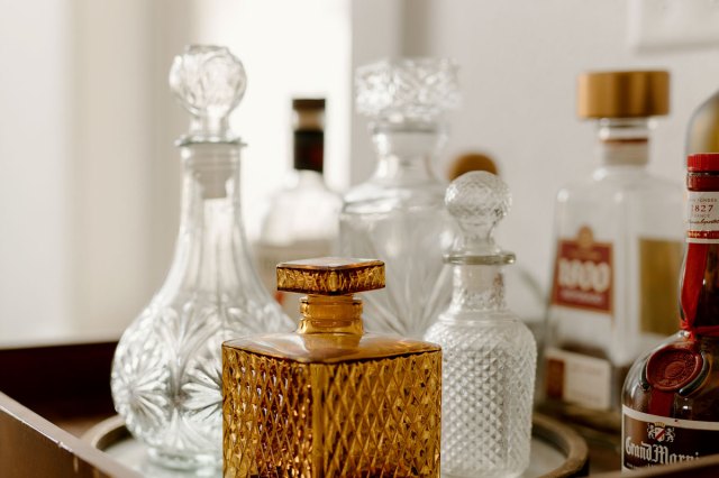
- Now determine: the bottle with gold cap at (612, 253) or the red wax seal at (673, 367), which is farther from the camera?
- The bottle with gold cap.
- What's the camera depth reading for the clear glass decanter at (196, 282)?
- About 109.1cm.
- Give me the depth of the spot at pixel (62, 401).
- About 128.4cm.
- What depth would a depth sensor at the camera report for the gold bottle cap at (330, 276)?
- About 88.3cm.
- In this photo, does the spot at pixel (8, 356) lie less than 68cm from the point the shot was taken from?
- No.
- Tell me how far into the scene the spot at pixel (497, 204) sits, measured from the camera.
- About 99.3cm.
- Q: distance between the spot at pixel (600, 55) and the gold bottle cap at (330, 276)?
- About 58.4cm.
